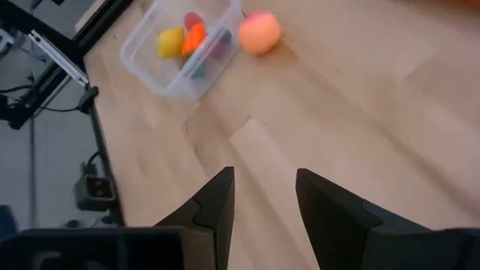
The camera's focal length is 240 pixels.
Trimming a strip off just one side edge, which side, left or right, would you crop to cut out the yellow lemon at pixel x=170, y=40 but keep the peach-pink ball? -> Left
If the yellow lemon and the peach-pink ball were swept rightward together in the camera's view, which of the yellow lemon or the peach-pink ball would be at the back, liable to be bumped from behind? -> The yellow lemon
